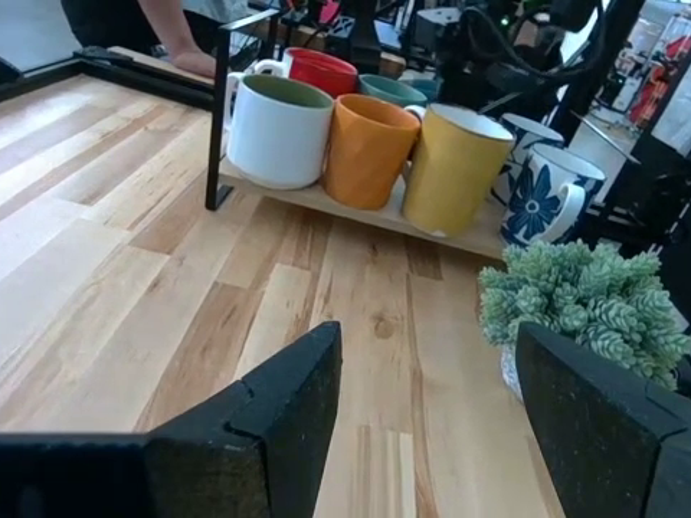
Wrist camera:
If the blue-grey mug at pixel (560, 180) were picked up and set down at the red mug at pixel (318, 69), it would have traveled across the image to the left.
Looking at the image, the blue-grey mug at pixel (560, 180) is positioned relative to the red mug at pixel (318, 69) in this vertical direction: down.
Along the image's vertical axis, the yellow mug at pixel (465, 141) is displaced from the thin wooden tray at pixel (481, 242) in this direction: up.
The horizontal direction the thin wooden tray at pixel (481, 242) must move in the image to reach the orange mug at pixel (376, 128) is left.
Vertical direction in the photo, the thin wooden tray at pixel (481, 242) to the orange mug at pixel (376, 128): up.
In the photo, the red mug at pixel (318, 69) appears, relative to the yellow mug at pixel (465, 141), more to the left.
